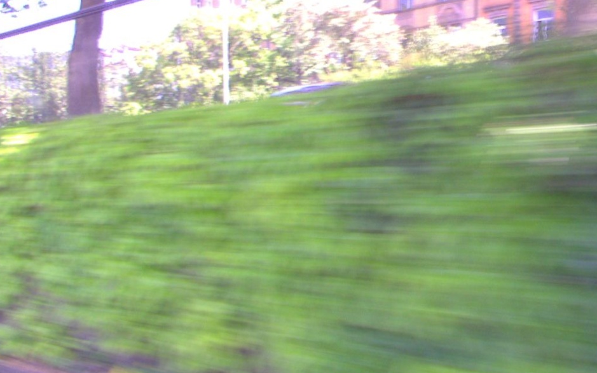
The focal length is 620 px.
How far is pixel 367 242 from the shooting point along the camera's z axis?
10.4ft

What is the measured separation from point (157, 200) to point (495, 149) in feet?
7.37

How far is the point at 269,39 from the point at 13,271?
3.09 m

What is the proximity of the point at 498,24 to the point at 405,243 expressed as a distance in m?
1.15

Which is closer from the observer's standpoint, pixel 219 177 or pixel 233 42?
pixel 219 177

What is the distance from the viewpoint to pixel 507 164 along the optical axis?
265 centimetres

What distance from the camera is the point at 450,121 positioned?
9.56 feet

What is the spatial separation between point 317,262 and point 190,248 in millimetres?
1078

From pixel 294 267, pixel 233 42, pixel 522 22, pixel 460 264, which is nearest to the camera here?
pixel 460 264

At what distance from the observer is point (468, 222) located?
107 inches

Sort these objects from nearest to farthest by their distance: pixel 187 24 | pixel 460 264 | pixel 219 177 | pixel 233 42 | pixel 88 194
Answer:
pixel 460 264
pixel 219 177
pixel 233 42
pixel 187 24
pixel 88 194

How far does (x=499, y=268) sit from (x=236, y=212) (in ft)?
6.30

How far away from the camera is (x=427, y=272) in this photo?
114 inches

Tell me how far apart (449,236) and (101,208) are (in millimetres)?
3007

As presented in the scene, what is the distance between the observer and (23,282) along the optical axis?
18.9ft

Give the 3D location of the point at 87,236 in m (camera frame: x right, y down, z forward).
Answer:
(-1.50, 0.35, 4.96)

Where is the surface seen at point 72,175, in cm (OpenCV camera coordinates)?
(-163, -7, 506)

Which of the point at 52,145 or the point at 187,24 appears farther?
the point at 52,145

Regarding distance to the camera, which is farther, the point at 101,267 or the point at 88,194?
the point at 88,194

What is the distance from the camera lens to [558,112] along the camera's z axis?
2.53 meters

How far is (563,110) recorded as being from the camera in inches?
98.8

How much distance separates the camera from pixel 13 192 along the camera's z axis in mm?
5794

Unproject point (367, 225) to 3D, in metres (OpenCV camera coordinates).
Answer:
(0.35, 0.19, 3.16)
